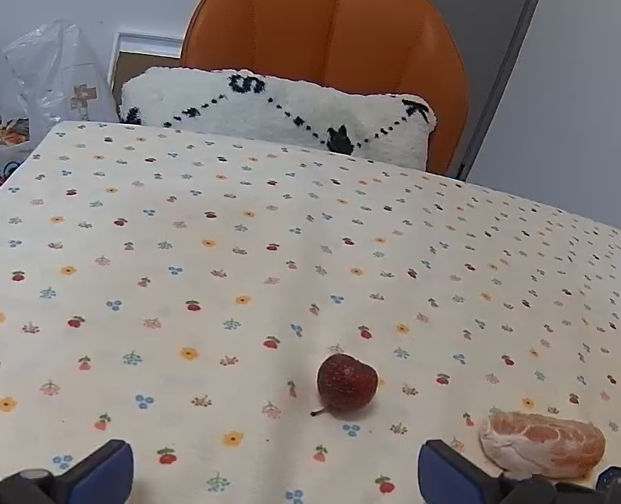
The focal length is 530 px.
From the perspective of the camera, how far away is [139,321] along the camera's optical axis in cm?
22.9

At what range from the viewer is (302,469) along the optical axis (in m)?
0.187

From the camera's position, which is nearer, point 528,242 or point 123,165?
point 123,165

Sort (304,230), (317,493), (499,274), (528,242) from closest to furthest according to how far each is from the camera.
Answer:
(317,493) < (304,230) < (499,274) < (528,242)

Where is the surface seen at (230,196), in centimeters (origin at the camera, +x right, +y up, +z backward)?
(-5.3, 3.8, -35.0)

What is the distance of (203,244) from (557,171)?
5.043 ft

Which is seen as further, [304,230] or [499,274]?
[499,274]

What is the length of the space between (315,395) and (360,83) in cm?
74.7

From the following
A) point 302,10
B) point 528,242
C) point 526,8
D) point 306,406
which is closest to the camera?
point 306,406

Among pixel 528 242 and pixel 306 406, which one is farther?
pixel 528 242

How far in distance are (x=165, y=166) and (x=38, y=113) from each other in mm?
1335

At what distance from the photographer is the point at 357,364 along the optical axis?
21.3 cm

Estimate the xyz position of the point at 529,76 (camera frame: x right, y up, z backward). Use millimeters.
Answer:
(804, 667, -1733)

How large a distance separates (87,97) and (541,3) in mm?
1625

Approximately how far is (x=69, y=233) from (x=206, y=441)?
0.501 ft

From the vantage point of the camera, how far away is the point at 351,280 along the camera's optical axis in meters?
0.304

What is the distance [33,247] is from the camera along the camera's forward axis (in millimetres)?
252

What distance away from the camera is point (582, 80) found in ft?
4.768

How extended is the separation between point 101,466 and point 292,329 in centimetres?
14.1

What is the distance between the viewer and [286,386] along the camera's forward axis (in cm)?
21.9

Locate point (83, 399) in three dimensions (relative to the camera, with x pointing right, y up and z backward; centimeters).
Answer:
(-8.9, -5.6, -18.4)

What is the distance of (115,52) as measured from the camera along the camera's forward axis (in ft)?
5.172

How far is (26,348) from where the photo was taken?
19.6cm
